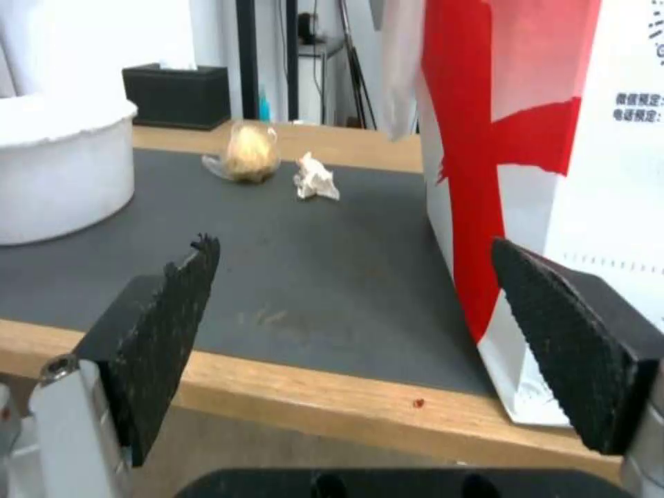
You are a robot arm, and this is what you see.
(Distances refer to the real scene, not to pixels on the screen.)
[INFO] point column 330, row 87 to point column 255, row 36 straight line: 133.9 centimeters
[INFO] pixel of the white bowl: column 63, row 165
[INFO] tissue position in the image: column 317, row 179
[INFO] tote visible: true
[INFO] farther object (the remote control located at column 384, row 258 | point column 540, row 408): remote control not visible
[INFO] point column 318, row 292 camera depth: 33.9 centimeters
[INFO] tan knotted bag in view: true
